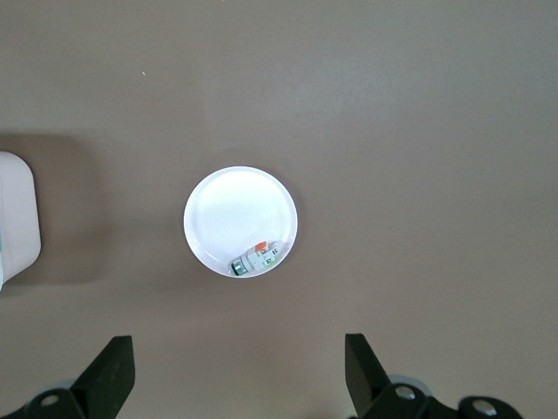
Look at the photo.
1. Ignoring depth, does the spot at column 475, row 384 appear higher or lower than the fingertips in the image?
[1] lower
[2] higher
1
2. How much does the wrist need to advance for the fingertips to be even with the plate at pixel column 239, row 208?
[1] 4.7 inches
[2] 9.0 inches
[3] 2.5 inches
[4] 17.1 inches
4
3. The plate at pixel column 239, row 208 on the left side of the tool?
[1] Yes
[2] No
1
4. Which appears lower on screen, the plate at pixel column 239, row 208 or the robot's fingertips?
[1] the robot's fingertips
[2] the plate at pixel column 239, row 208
1
